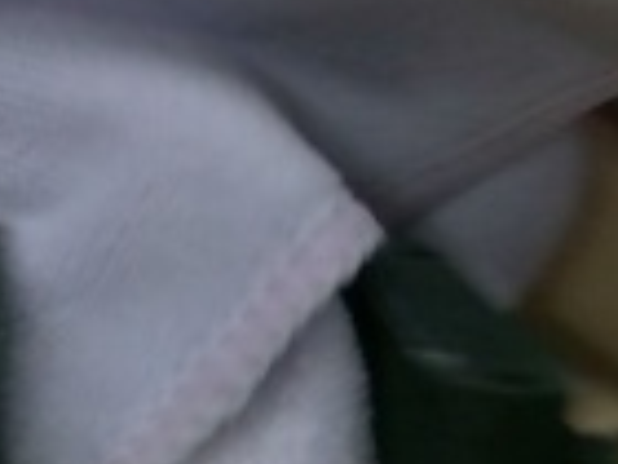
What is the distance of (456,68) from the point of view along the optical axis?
0.320 feet

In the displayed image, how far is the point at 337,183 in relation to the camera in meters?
0.095

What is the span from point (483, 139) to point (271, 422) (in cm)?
3.6

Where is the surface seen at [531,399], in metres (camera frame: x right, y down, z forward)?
(0.016, 0.013, 0.078)

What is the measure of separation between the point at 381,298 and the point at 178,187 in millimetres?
21

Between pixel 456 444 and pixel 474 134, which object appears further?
pixel 474 134

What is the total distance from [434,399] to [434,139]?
0.101 feet

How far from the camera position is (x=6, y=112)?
0.307 ft

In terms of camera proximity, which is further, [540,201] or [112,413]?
[540,201]

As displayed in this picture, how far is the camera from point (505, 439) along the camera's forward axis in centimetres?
7.8

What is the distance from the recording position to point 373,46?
97mm

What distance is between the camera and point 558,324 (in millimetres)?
109

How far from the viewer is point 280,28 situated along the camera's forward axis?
0.095 metres

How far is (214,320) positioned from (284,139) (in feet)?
0.063

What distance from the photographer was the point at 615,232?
4.73 inches

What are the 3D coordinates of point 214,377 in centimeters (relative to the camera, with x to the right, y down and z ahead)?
(-0.9, 1.3, 8.6)

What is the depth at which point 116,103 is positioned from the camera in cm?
9.2

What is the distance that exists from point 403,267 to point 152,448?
0.029 meters

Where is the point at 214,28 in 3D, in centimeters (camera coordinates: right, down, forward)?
(-0.9, -2.0, 9.5)
